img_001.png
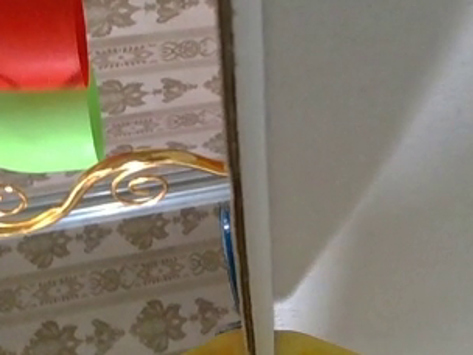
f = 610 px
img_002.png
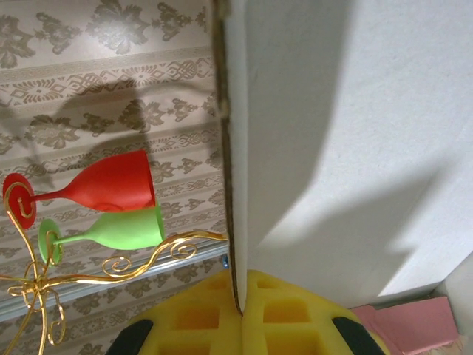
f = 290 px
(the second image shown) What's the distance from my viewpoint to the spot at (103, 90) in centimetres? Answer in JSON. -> {"result_cm": 41.1}
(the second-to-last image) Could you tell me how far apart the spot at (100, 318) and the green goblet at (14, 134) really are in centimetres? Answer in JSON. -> {"result_cm": 43.6}
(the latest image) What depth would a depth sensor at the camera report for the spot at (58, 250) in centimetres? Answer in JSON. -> {"result_cm": 44.1}
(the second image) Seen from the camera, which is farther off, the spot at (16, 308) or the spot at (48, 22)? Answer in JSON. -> {"result": "spot at (16, 308)"}
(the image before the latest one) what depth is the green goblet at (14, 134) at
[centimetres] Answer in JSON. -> {"result_cm": 42.8}
